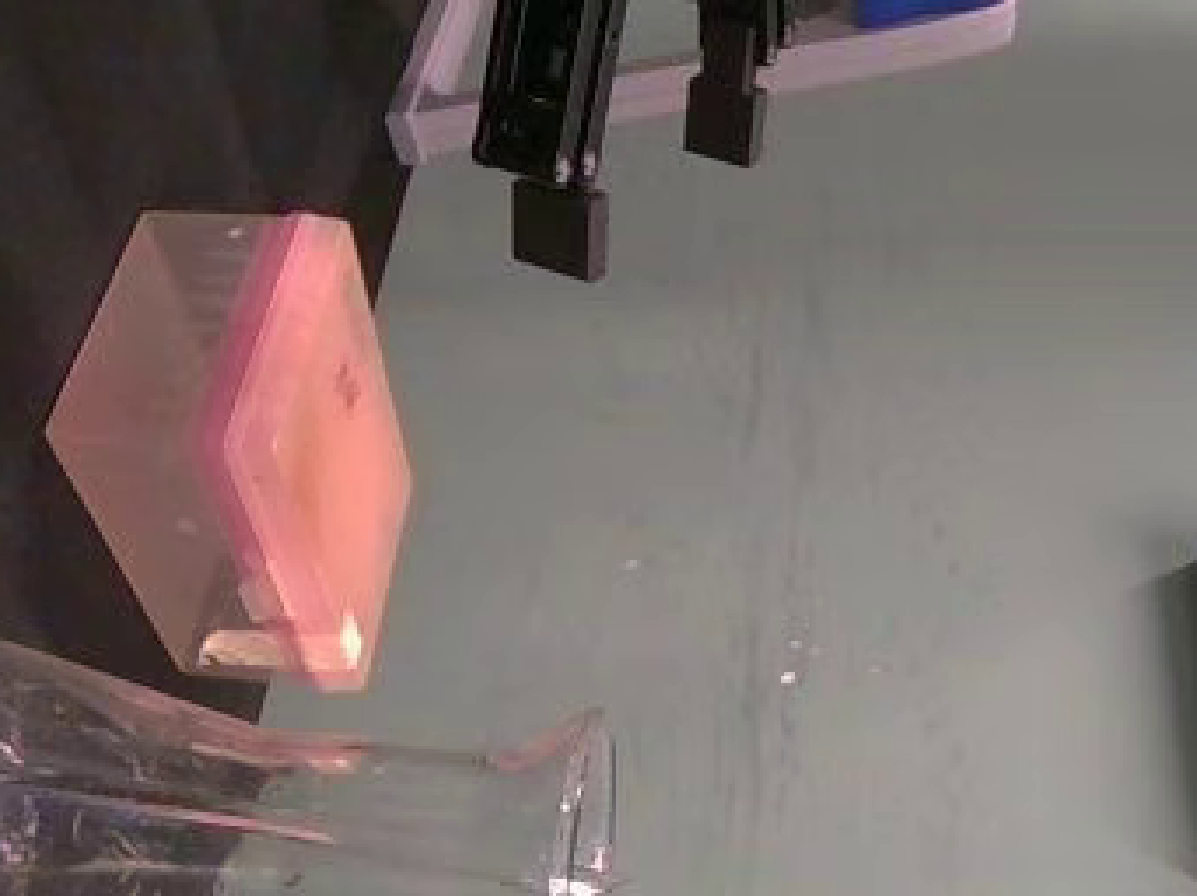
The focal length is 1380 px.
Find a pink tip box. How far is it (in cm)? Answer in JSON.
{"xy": [225, 421], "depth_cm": 32.2}
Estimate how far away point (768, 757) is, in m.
0.855
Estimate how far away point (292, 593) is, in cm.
37.2
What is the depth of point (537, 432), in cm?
97.7
